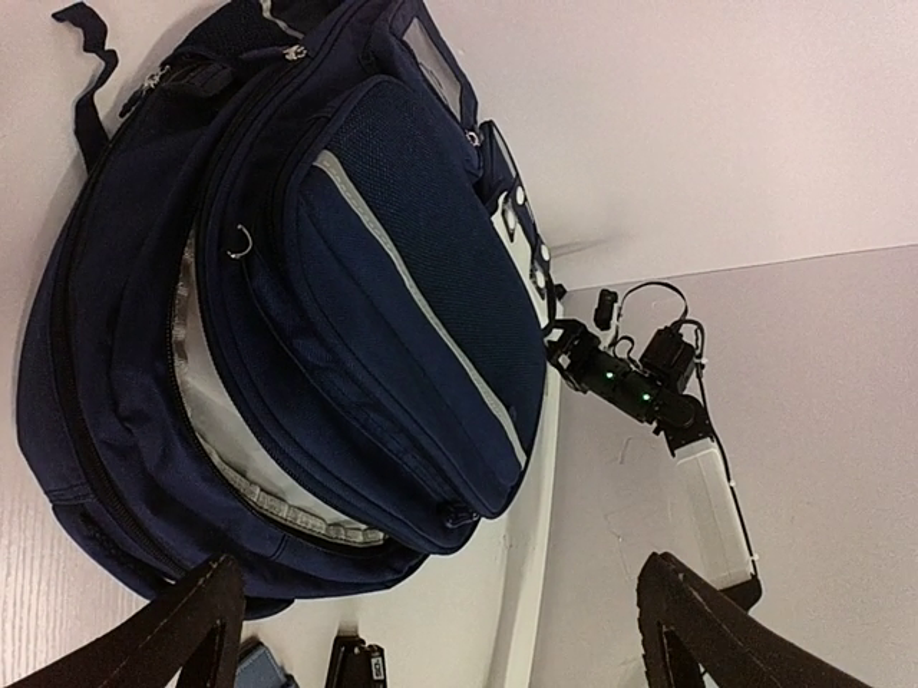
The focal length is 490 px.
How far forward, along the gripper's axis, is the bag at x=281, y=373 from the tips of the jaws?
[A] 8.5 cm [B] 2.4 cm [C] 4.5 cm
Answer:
A
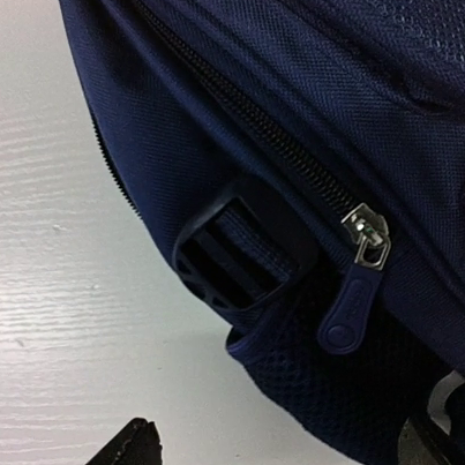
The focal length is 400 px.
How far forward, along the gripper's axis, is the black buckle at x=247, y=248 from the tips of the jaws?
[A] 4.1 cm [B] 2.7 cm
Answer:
B
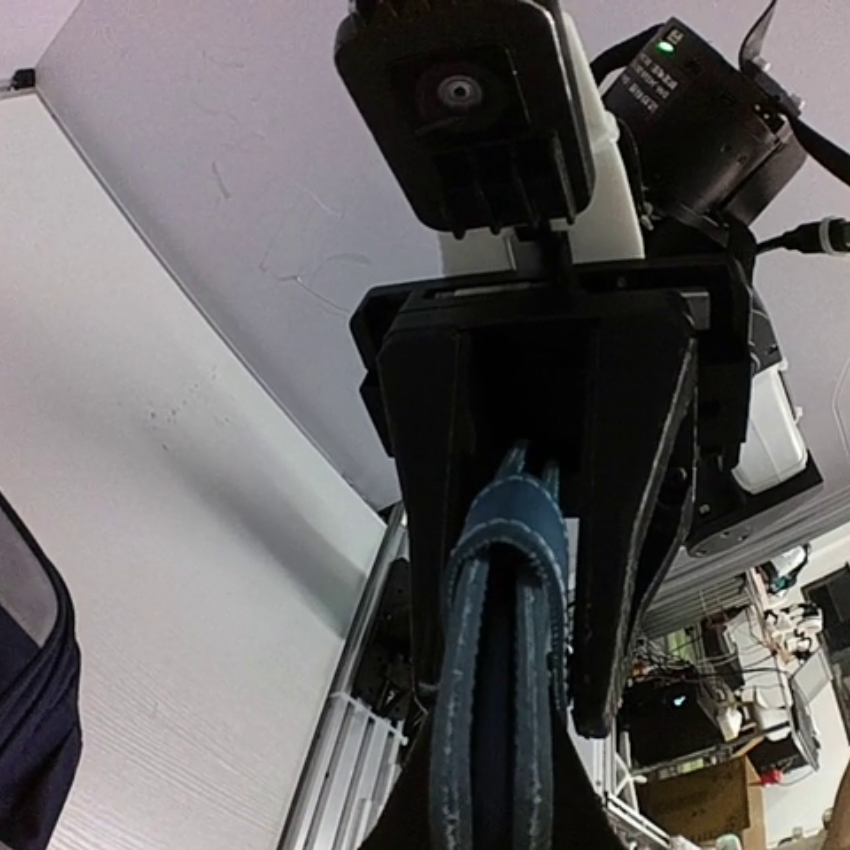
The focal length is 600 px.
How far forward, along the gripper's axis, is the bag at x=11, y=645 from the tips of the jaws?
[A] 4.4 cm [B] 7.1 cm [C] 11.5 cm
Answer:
B
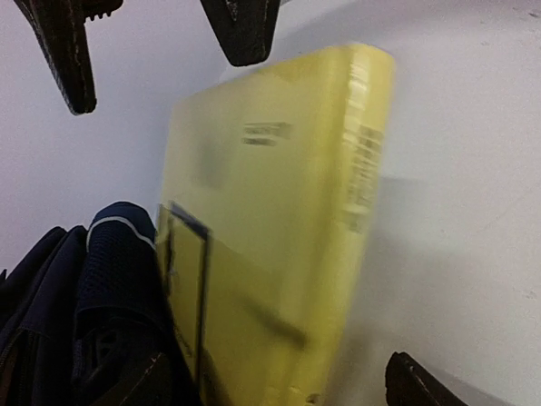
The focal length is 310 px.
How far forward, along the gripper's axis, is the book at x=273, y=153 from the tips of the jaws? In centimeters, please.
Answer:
1.3 cm.
